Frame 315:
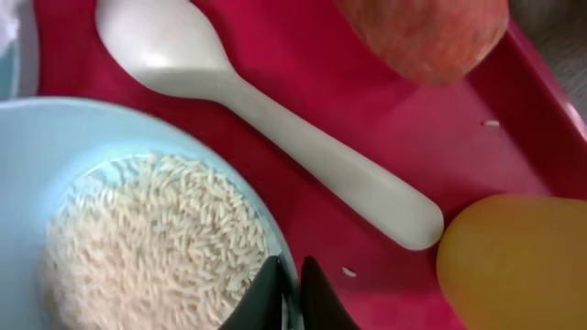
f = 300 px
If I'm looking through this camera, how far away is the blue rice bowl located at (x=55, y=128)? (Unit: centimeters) around 9.8 cm
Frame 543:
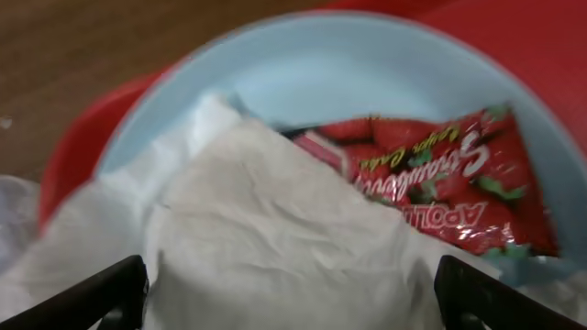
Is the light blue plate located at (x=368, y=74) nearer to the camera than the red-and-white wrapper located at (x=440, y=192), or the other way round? the red-and-white wrapper
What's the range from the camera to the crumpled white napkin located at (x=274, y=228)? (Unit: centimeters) around 10.0 cm
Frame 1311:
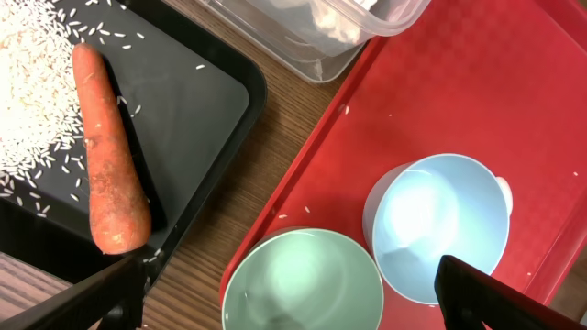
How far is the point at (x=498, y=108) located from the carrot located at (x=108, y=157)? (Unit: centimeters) around 33.9 cm
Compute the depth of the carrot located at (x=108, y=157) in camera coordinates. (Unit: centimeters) around 20.2 cm
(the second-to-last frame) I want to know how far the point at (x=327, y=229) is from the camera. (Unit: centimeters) around 9.9 cm
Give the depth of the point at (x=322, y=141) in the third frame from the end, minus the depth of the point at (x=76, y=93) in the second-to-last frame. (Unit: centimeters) -4.4 cm
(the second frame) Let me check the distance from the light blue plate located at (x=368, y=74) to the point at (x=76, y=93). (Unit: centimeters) around 15.5 cm
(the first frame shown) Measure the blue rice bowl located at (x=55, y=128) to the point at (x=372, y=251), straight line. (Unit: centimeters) around 12.8 cm
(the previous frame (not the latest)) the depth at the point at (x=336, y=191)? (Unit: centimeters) around 10.4 cm
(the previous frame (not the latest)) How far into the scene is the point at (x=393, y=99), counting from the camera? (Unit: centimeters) around 12.7 cm
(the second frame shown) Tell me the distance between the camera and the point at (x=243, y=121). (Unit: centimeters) around 13.1 cm
